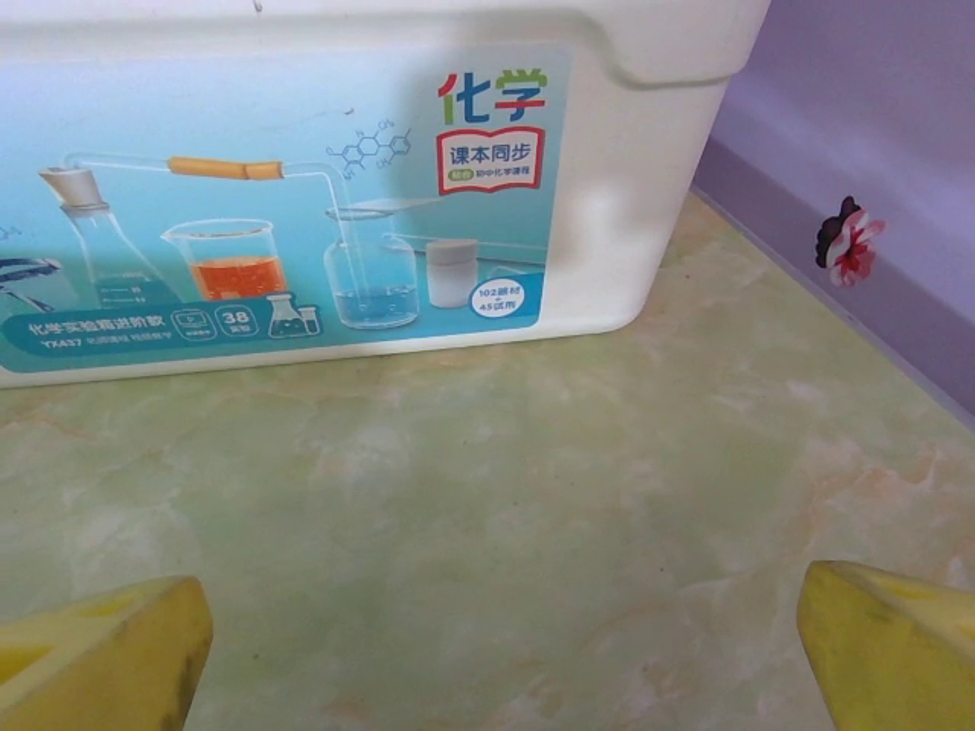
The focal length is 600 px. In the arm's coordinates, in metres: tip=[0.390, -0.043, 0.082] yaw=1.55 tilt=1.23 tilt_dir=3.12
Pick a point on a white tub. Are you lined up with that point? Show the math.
White tub: at (303, 183)
Where the gripper would land, going straight down: (499, 727)
Gap right in the picture ≈ -0.051 m
Gap up in the picture ≈ 0.108 m
Picture right, in the arm's axes = (cos(yaw), sin(yaw)) = (cos(1.55), sin(1.55)) = (0.021, 1.000)
Picture up, in the arm's axes = (-sin(yaw), cos(yaw)) = (-1.000, 0.021)
Move = gap right × picture right + gap up × picture up = -0.051 × (0.021, 1.000) + 0.108 × (-1.000, 0.021) = (-0.109, -0.049) m
Goal = tip + move = (0.390, -0.043) + (-0.109, -0.049) = (0.281, -0.092) m
Length of the move = √((-0.109)² + (-0.049)²) = 0.120 m
Lined up (within 0.02 m)? 0.120 ≥ 0.02, so no
